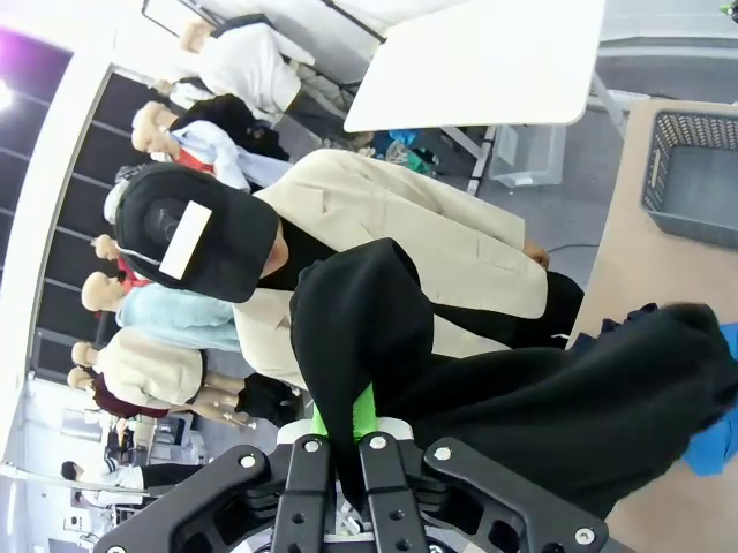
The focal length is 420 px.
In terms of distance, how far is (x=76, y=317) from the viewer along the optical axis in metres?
4.054

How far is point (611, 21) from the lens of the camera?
5.204ft

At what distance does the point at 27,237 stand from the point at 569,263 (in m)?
4.964

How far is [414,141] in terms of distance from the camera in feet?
7.788

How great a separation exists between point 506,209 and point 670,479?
175.1 cm

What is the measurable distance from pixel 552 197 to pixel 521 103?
973 millimetres

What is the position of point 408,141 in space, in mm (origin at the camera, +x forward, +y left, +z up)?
(2398, -239, 829)

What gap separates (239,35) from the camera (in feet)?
7.848

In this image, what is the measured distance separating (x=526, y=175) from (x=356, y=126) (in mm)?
864

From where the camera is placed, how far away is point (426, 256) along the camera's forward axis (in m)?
0.768

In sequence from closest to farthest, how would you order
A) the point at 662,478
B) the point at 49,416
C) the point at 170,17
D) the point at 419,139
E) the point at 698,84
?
the point at 662,478, the point at 698,84, the point at 419,139, the point at 170,17, the point at 49,416

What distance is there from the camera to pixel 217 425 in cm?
414.6

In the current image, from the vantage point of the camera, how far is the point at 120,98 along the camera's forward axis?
150.59 inches

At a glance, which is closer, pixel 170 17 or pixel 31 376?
pixel 170 17

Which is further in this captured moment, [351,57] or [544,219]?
[351,57]

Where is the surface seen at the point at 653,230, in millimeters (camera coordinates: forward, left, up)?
(711, -580, 100)

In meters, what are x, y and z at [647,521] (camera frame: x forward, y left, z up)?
(0.556, -0.518, -0.449)

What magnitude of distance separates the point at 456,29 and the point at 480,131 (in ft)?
3.077

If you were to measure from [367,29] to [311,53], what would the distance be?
173.3 cm

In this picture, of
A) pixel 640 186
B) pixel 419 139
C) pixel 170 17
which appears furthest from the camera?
pixel 170 17

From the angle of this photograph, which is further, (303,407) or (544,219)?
(303,407)

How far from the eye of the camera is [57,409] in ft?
12.271

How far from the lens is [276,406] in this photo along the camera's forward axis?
2968mm
